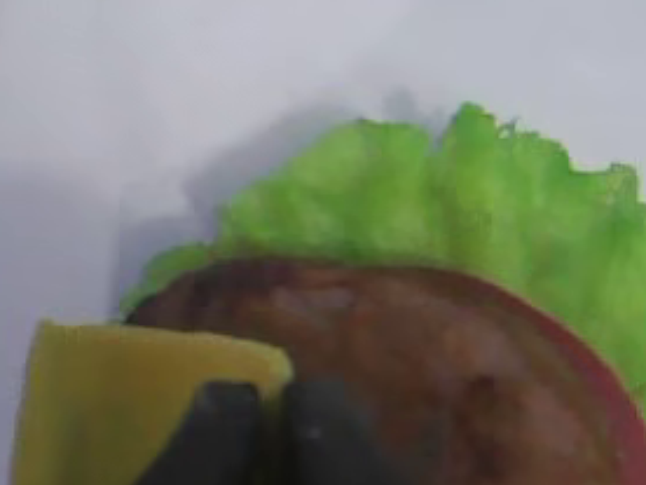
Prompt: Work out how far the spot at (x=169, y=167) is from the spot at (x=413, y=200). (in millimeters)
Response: Estimated: 54 millimeters.

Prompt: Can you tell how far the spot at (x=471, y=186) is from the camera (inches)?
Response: Roughly 7.5 inches from the viewpoint.

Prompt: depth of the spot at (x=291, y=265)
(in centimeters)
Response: I'd estimate 18.0 centimeters.

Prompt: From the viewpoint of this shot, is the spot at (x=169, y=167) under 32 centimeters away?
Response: yes

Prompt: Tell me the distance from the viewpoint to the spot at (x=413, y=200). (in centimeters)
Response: Depth: 19.4 centimeters.

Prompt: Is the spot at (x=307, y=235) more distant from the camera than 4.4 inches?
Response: yes

